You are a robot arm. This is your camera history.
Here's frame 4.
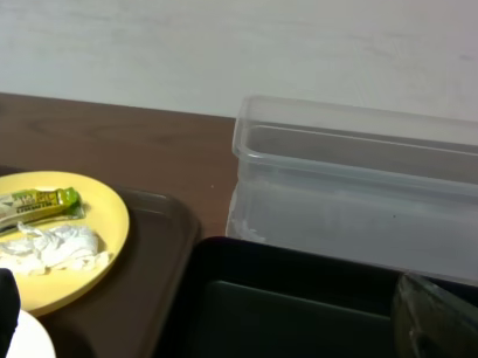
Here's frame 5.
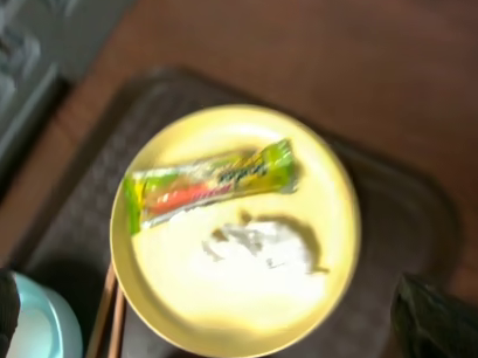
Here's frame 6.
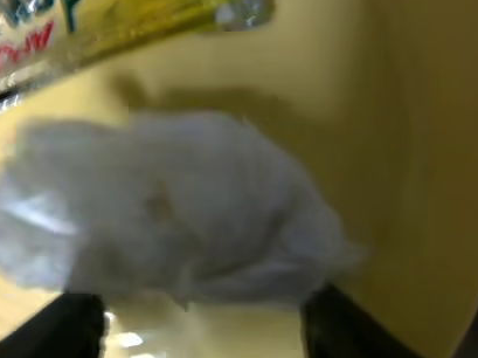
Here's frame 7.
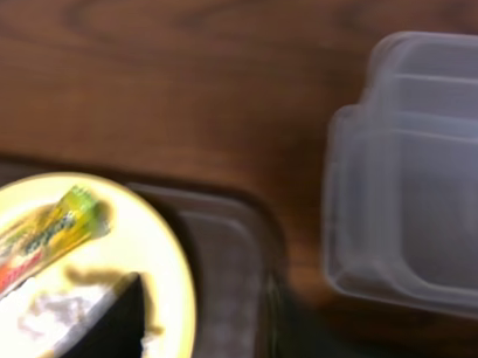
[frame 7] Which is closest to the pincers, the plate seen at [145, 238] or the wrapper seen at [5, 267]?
plate

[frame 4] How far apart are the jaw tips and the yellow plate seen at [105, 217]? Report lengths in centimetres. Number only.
29.2

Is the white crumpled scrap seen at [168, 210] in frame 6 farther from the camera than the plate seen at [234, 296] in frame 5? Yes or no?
No

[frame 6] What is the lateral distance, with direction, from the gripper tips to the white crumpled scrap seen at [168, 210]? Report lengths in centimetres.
0.7 to the left

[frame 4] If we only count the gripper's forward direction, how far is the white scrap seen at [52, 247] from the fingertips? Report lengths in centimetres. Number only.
18.7

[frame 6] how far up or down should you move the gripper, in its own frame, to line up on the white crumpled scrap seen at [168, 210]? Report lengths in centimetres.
2.7 up

